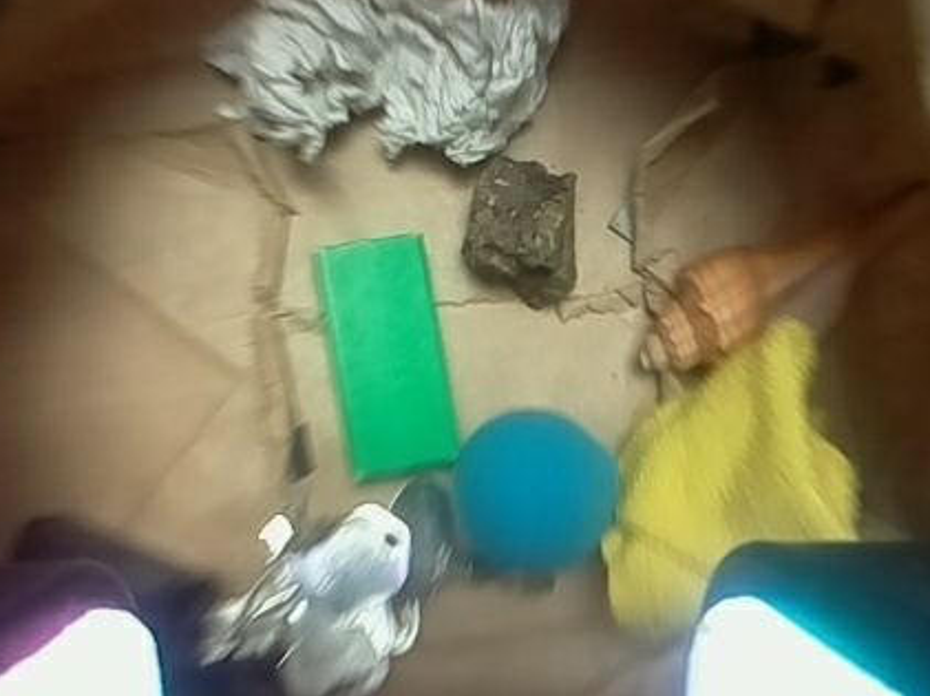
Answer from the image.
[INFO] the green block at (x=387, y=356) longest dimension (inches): 2.5
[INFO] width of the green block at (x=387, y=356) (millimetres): 31
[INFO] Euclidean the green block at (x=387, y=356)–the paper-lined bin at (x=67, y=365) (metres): 0.092
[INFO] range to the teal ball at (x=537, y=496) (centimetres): 17.8
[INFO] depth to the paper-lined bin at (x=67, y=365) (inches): 8.0
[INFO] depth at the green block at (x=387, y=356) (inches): 7.6
